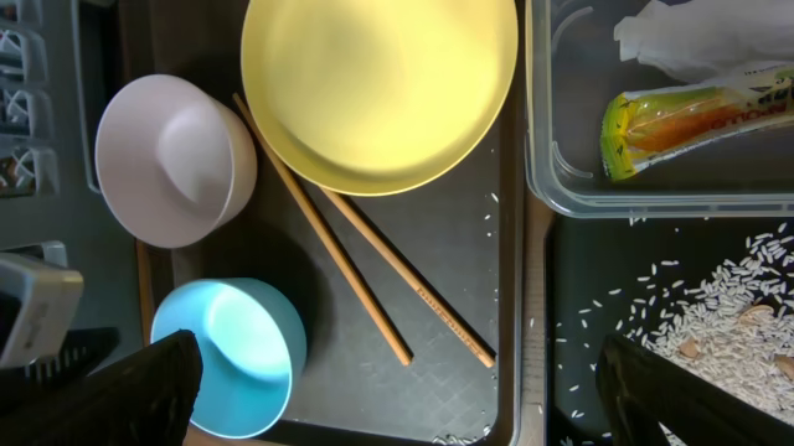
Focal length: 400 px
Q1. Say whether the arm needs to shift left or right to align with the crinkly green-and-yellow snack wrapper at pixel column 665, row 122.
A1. Relative to the gripper, the crinkly green-and-yellow snack wrapper at pixel column 665, row 122 is on the right.

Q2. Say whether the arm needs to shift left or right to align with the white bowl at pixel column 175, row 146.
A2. Relative to the gripper, the white bowl at pixel column 175, row 146 is on the left.

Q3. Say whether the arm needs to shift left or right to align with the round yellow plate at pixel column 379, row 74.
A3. Relative to the gripper, the round yellow plate at pixel column 379, row 74 is on the left.

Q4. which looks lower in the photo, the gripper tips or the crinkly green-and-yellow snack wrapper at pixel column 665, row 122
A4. The gripper tips are lower in the photo.

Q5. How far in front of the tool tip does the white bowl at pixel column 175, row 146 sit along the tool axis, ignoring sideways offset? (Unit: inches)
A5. Along the tool axis, the white bowl at pixel column 175, row 146 sits beyond the tool tip by 9.7 in.

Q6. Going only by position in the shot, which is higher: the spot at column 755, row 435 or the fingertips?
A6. The fingertips are higher in the shot.

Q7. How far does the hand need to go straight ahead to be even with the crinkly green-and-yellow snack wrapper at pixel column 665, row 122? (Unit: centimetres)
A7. The approach-axis offset between the TCP and the crinkly green-and-yellow snack wrapper at pixel column 665, row 122 is 15.0 cm.

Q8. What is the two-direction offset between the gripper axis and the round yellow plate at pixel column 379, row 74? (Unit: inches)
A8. Aligning the claw with the round yellow plate at pixel column 379, row 74 in the gripper's frame takes 0.4 in left and 1.9 in up.

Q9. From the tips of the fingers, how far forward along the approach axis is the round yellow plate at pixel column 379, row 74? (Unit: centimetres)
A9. Only counting the approach direction, the round yellow plate at pixel column 379, row 74 is forward of the fingertip plane by 21.8 cm.

